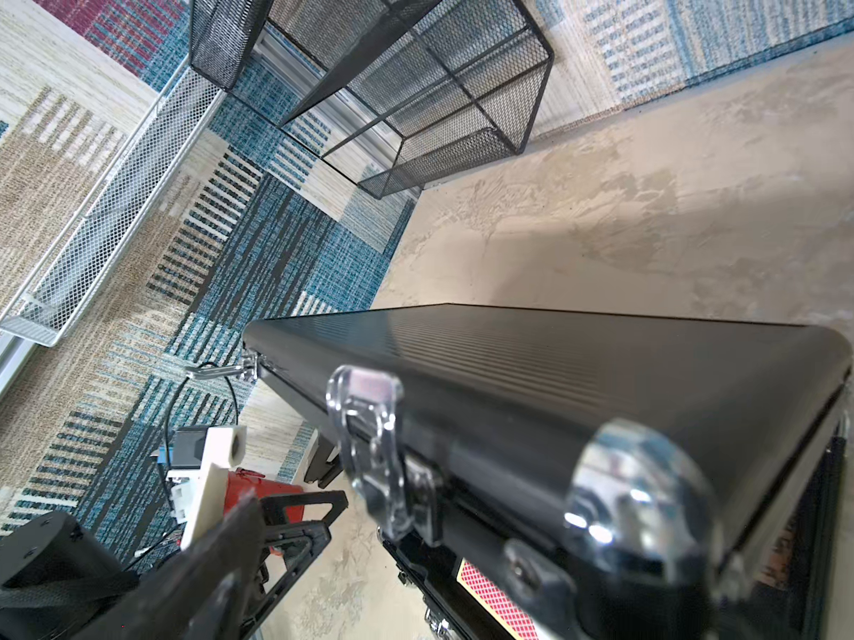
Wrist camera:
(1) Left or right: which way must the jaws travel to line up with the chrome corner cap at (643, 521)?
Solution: Right
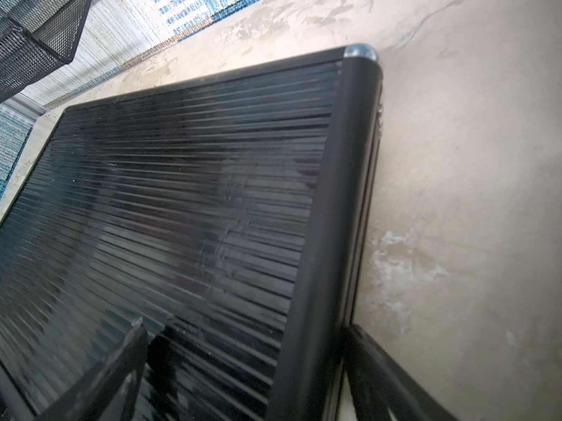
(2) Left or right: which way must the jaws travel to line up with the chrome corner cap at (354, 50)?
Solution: Right
